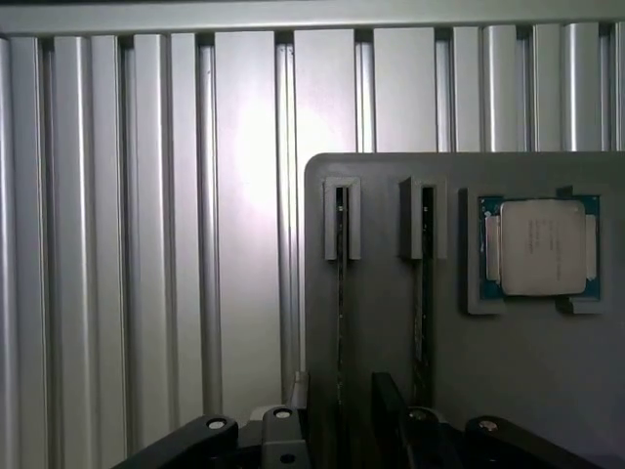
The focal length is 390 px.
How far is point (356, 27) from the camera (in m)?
0.191
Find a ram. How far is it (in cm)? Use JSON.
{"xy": [341, 304], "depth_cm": 17.8}
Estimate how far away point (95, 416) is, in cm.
19.1
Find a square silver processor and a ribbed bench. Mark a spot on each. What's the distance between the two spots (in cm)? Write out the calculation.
Square silver processor: at (540, 246), depth: about 16.8 cm
Ribbed bench: at (127, 253), depth: about 19.3 cm
Gap across the image: about 19.4 cm
Depth gap = 19.3 - 16.8 = 2.5 cm
Straight-line distance = sqrt(gap across the image^2 + depth gap^2) = sqrt(19.4^2 + 2.5^2) = 19.6 cm
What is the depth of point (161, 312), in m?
0.191
